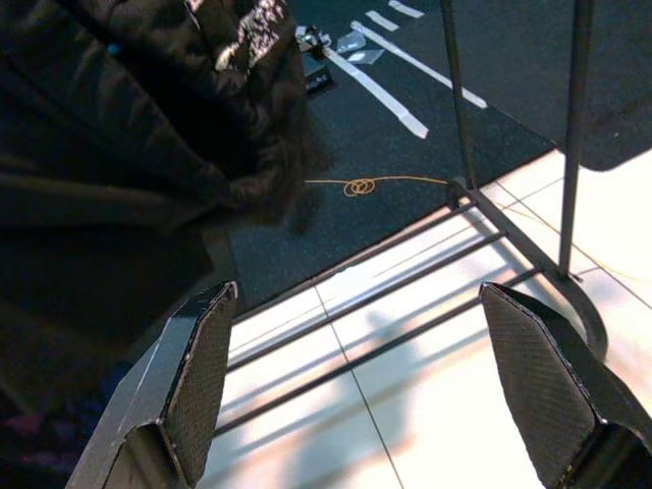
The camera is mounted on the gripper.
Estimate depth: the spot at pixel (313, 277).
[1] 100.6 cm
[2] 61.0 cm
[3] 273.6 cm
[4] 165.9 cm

[1]

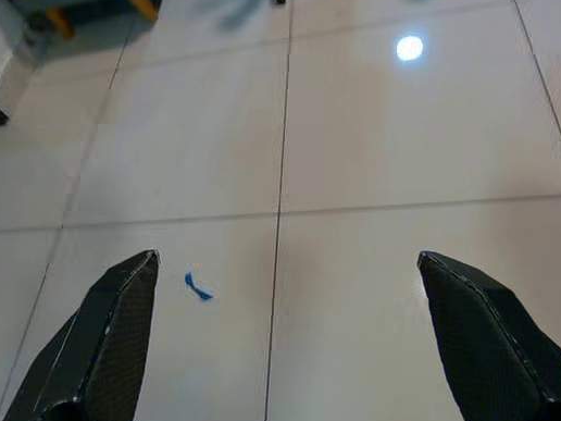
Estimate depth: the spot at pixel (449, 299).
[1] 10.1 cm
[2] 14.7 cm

[1]

